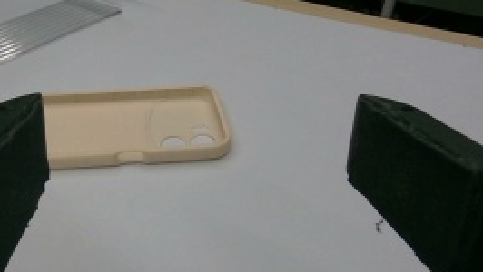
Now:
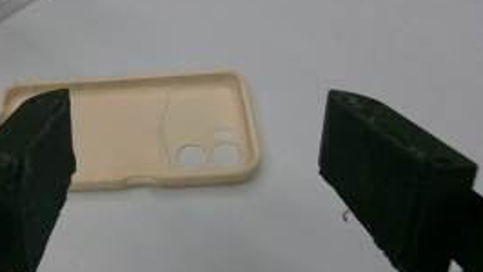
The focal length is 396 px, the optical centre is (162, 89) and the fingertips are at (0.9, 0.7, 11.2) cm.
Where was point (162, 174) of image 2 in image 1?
[148, 149]
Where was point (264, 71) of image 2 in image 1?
[233, 90]
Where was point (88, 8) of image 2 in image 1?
[83, 52]
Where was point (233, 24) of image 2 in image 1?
[206, 61]
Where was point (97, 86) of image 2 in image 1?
[91, 98]
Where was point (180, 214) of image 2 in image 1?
[165, 181]
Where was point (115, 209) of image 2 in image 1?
[108, 179]
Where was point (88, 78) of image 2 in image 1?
[83, 92]
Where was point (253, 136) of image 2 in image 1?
[225, 126]
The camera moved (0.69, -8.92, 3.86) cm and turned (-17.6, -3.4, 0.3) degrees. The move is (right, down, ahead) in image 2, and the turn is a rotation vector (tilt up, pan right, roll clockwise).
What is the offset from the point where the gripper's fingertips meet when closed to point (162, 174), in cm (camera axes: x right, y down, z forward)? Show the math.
Same point in image 1: (148, 149)
Lens distortion: small
Corrected for the turn = (148, 149) rotated by (17.6, 3.4, -0.3) degrees = (172, 26)
Parallax in y = 26 − 174 = -148 px
Pixels from centre = 26 − 89 = -63 px
Depth = (focal length × move down − pixels from centre × move ahead) ÷ parallax = (396 × (-8.92) − (-63) × 3.86) ÷ (-148) = (-3532.32 − (-243.18)) ÷ (-148) = -3289.14 ÷ (-148) = 22.2 cm
Right of the camera = (x − centre x) × depth ÷ focal length = (162 − 162) × 22.2 ÷ 396 = 0.0 cm
Down from the camera = (y − centre y) × depth ÷ focal length = (174 − 89) × 22.2 ÷ 396 = 4.8 cm
From the fingertips = (right, down, depth) − fingertips = (0.0, 4.8, 22.2) − (0.9, 0.7, 11.2) = (-0.9, 4.1, 11.0) cm
Is that point where the fingertips would close? no
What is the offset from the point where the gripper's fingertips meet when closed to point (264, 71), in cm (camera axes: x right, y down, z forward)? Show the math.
Same point in image 1: (233, 90)
Lens distortion: small
Corrected for the turn = (233, 90) rotated by (17.6, 3.4, -0.3) degrees = (262, -37)
Parallax in y = -37 − 71 = -108 px
Pixels from centre = -37 − 89 = -126 px
Depth = (focal length × move down − pixels from centre × move ahead) ÷ parallax = (396 × (-8.92) − (-126) × 3.86) ÷ (-108) = (-3532.32 − (-486.36)) ÷ (-108) = -3045.96 ÷ (-108) = 28.2 cm
Right of the camera = (x − centre x) × depth ÷ focal length = (264 − 162) × 28.2 ÷ 396 = 7.3 cm
Down from the camera = (y − centre y) × depth ÷ focal length = (71 − 89) × 28.2 ÷ 396 = -1.3 cm
From the fingertips = (right, down, depth) − fingertips = (7.3, -1.3, 28.2) − (0.9, 0.7, 11.2) = (6.4, -2.0, 17.0) cm
Is that point where the fingertips would close? no
